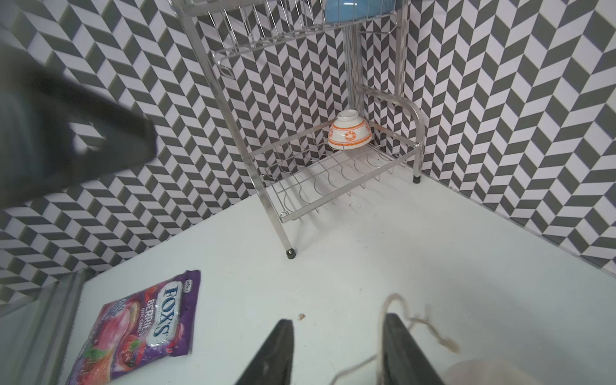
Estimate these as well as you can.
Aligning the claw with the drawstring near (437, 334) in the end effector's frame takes 14.8 centimetres to the right and 17.1 centimetres down.
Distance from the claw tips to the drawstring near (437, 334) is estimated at 25.0 centimetres.
